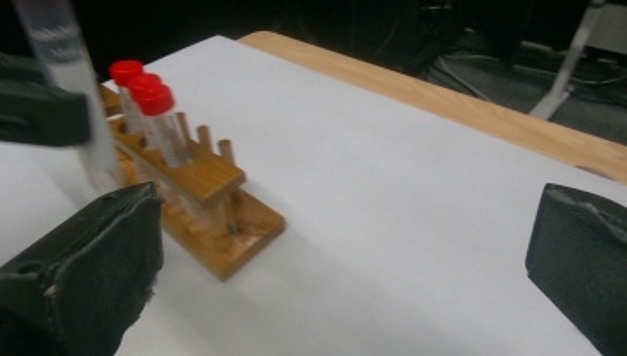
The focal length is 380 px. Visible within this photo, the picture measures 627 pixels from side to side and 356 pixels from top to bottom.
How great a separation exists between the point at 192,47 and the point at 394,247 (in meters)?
0.464

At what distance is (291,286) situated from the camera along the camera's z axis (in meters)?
0.269

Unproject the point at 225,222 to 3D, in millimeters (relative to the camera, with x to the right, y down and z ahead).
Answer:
(-62, 31, 262)

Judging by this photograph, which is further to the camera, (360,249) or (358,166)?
(358,166)

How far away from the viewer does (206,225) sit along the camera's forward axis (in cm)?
26.7

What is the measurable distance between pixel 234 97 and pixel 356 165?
19.6 centimetres

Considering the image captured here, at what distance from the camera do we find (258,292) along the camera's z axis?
26.6 cm

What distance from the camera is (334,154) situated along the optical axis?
37.7 centimetres

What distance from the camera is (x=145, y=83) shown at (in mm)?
225

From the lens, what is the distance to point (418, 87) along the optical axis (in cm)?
51.1

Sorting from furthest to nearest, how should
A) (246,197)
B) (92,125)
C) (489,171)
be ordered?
(489,171)
(246,197)
(92,125)

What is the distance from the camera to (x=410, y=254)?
28.6 cm

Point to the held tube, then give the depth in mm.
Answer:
[61, 47], 132 mm

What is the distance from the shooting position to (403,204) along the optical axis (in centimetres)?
32.4

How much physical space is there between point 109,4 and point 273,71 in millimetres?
857

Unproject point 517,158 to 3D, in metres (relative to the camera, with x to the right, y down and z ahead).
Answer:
(0.197, -0.019, 0.365)

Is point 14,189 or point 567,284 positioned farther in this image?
point 14,189

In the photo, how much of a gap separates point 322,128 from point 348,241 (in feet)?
0.508
